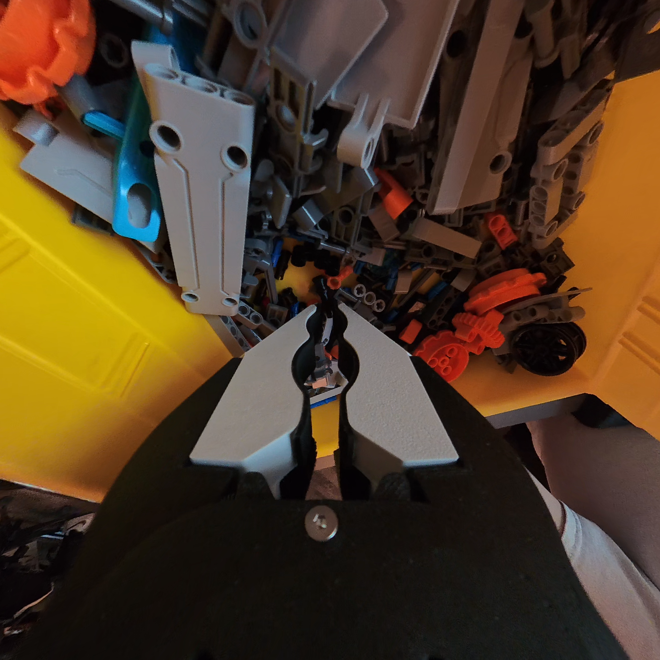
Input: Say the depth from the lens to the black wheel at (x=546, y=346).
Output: Approx. 156 millimetres.
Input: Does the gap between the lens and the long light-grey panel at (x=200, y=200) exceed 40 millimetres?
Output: Yes.
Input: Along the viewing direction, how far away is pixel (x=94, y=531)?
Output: Approx. 53 millimetres.
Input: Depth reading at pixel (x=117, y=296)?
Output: Approx. 100 millimetres.
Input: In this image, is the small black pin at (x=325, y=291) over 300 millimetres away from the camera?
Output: No.
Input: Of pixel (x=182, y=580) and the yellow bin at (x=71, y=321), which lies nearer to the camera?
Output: Pixel (x=182, y=580).
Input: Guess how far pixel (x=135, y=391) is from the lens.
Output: Approx. 99 millimetres.
